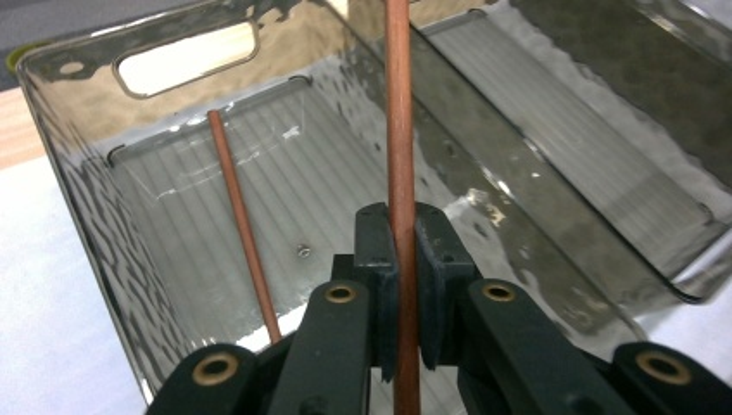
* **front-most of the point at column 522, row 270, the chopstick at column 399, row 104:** the chopstick at column 399, row 104
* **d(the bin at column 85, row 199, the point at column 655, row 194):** 341 millimeters
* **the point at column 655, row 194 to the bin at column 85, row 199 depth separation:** 106 millimeters
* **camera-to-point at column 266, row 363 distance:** 62 millimeters
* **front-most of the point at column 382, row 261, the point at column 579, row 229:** the point at column 382, row 261
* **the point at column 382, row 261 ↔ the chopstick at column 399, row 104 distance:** 42 millimeters
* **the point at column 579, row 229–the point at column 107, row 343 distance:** 237 millimeters
